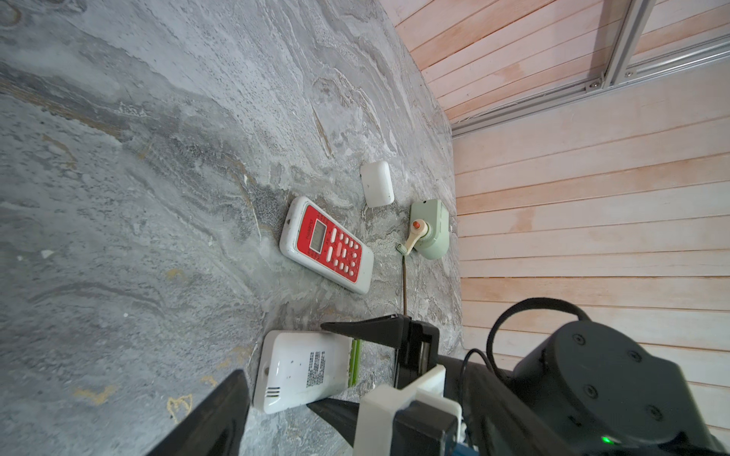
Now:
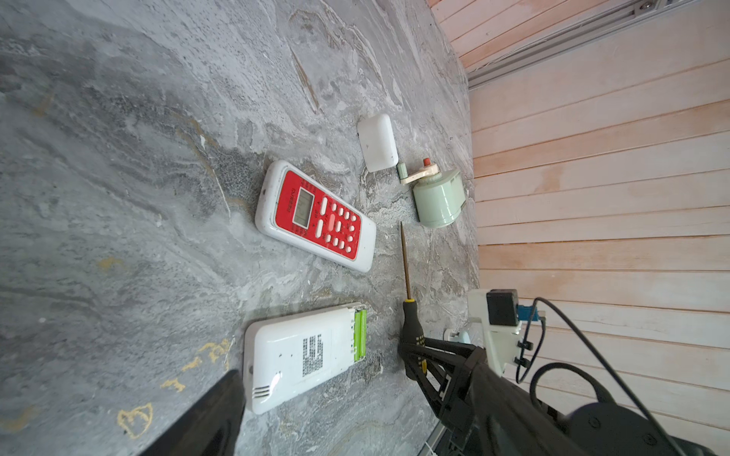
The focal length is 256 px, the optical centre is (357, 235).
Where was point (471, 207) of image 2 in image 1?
[454, 241]
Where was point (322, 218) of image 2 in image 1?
[332, 245]
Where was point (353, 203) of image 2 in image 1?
[355, 233]
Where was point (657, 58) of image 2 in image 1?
[605, 126]
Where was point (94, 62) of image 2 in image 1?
[179, 120]
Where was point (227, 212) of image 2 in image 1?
[258, 237]
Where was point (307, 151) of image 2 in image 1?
[321, 188]
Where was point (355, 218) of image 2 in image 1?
[357, 246]
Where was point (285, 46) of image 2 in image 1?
[309, 106]
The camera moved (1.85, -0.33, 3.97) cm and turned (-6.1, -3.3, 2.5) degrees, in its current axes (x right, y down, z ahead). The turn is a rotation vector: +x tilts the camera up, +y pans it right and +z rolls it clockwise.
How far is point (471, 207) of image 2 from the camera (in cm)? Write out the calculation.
In image 1: (454, 241)
Lens distortion: small
Without the rotation = (454, 241) rotated by (6.1, 3.3, -2.5) degrees = (471, 209)
Shift in y = 209 - 207 = 2 px, too small to triangulate
Estimated depth ≈ 65.1 cm
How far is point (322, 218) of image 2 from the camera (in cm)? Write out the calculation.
In image 1: (332, 245)
Lens distortion: small
Without the rotation = (332, 245) rotated by (6.1, 3.3, -2.5) degrees = (347, 218)
Shift in x = 347 - 322 = 25 px
Pixels from centre = 347 - 357 = -10 px
Depth = (focal length × move right - pixels from centre × move ahead) / shift = (256 × 1.85 - (-10) × 3.97) / 25 = (473.6 - (-39.7)) / 25 = 513.3 / 25 = 20.5 cm
